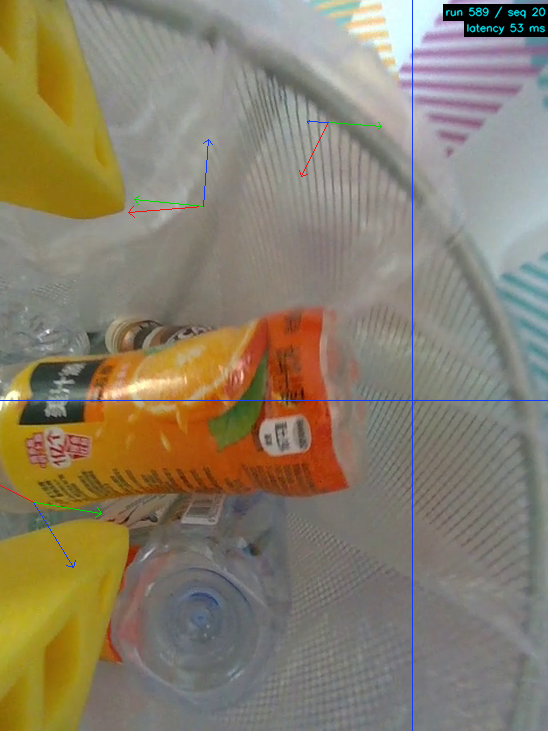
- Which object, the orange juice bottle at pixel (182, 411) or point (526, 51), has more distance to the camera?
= point (526, 51)
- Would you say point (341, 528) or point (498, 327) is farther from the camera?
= point (341, 528)
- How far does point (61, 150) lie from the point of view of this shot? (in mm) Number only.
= 66
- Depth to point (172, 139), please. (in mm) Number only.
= 138
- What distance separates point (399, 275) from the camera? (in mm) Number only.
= 144
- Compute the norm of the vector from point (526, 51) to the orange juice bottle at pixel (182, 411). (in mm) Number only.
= 250
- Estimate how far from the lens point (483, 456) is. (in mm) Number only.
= 134
